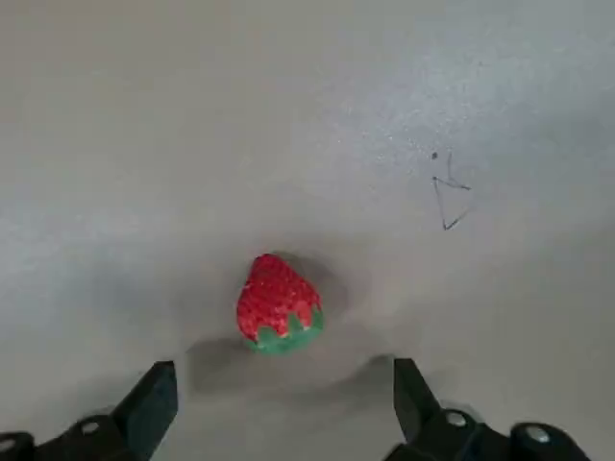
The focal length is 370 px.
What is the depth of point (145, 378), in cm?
12.4
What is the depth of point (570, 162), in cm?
14.7
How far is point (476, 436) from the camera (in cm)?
9.0
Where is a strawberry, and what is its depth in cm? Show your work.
Pixel: (279, 303)
Edge pixels: (246, 341), (303, 277)
Span in pixels = sqrt((303 - 246)^2 + (341 - 277)^2) = 86 px
Physical span ≈ 3.2 cm
Depth = focal length * physical span / span in pixels = 370 * 3.2 / 86 = 13.8 cm
